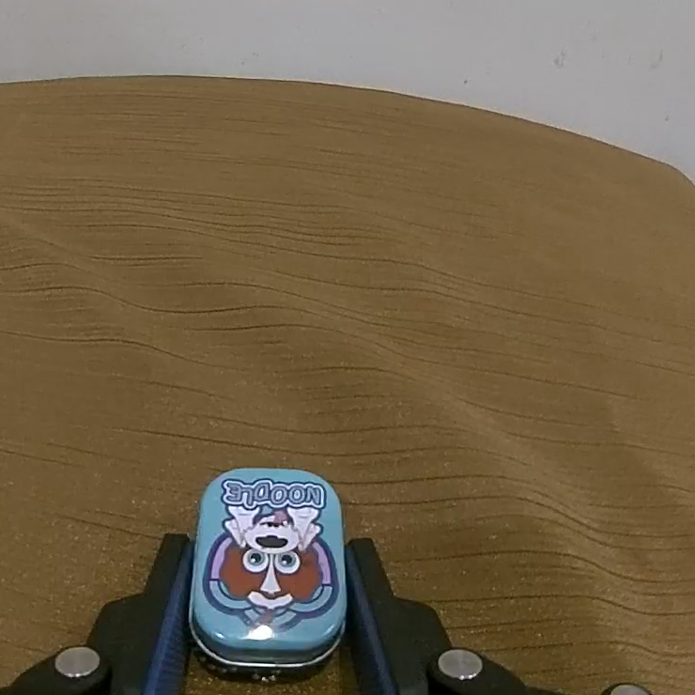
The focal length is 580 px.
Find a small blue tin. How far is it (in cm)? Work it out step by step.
Position in the image: (270, 558)
Endpoints: (193, 571), (344, 571)
Apparent size = 344 - 193 = 151 px
Real size ≈ 2.7 cm
Distance = focal length · real size / apparent size = 580 · 2.7 / 151 = 10.4 cm
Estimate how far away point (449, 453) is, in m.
0.154
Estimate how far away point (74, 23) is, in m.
0.288
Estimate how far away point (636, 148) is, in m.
0.319
